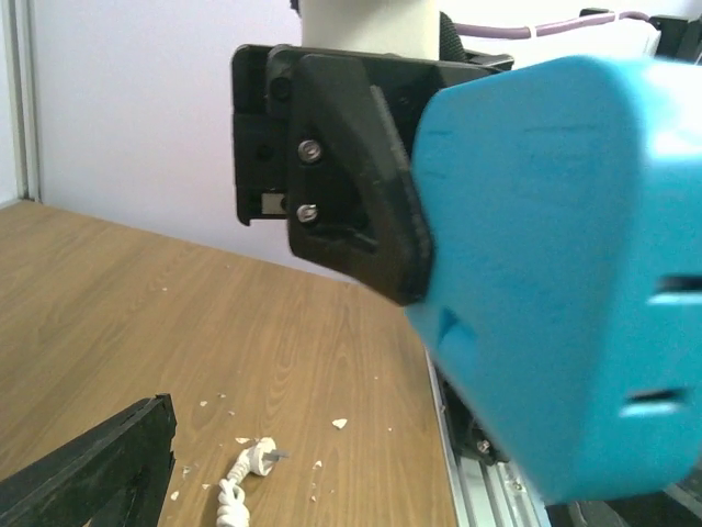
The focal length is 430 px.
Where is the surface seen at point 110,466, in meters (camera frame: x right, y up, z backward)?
(-0.040, -0.033, -0.071)

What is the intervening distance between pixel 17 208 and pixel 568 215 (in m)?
0.875

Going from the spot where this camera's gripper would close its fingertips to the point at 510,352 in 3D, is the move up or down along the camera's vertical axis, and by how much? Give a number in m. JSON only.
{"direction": "up", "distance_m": 0.022}

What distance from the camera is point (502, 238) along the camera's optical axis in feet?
0.211

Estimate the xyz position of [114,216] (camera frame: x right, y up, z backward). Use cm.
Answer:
(-44.0, 9.6, -80.2)

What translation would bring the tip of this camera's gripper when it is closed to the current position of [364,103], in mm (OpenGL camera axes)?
(3, 78, -20)

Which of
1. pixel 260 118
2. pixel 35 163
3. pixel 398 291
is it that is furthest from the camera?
pixel 35 163

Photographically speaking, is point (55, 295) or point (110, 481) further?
point (55, 295)

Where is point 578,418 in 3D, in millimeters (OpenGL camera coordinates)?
(27, -18, -50)

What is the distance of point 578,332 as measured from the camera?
0.162 ft

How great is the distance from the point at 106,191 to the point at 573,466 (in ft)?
2.898

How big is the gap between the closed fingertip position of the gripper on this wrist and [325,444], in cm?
38.9

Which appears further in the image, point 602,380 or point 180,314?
point 180,314

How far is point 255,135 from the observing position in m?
0.144

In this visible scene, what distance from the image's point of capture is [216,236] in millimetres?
811

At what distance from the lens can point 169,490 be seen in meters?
0.365

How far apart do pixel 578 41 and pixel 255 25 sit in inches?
20.02

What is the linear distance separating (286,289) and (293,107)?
0.588 metres

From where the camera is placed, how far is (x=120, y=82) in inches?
27.52

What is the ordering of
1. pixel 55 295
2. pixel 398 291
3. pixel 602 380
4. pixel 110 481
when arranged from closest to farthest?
pixel 602 380, pixel 110 481, pixel 398 291, pixel 55 295

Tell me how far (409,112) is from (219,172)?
67.3 centimetres

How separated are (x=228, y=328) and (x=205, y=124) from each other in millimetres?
363

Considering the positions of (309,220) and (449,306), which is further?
(309,220)

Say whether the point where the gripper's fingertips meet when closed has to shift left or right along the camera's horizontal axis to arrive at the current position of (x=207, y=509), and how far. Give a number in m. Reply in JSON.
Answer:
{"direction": "left", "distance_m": 0.120}

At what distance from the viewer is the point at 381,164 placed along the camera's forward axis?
0.102 metres

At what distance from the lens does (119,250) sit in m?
0.673

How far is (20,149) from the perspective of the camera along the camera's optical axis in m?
0.733
